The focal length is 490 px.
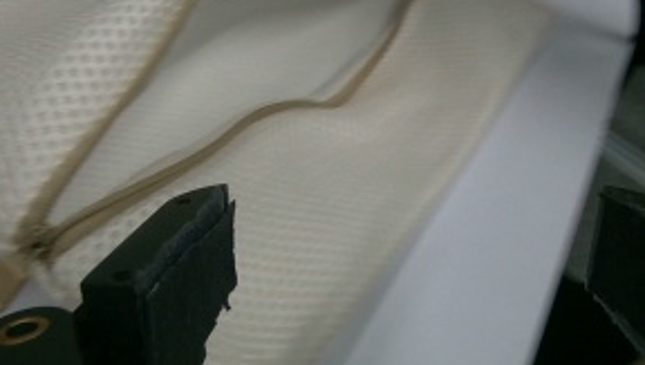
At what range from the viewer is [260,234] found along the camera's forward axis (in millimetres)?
195

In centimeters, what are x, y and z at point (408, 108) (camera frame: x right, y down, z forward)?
(4.5, -3.8, 25.0)

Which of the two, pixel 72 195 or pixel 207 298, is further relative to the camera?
pixel 72 195

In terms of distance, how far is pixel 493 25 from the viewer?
0.30m

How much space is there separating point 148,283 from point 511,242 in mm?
198

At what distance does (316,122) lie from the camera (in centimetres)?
23.0

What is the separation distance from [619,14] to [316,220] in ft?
1.05

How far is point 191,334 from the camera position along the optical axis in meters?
0.08

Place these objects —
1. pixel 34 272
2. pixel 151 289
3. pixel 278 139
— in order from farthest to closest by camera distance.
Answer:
pixel 278 139
pixel 34 272
pixel 151 289

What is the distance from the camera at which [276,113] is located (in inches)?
8.91

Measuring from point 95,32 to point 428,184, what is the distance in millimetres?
151

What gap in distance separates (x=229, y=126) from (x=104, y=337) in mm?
156

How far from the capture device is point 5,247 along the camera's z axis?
0.541 feet

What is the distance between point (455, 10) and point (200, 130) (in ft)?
0.58

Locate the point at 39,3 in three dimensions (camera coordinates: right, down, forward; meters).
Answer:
(-0.124, -0.079, 0.227)

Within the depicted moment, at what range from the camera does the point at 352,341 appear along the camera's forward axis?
0.615 feet

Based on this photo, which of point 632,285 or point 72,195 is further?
point 72,195

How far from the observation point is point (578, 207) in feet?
0.82

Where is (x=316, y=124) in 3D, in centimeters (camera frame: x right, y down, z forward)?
(-0.2, -2.7, 23.0)

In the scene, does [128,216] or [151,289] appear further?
[128,216]

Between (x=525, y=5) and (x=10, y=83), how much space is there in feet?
1.01

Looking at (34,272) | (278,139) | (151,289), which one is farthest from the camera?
(278,139)

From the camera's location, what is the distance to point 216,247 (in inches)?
3.55
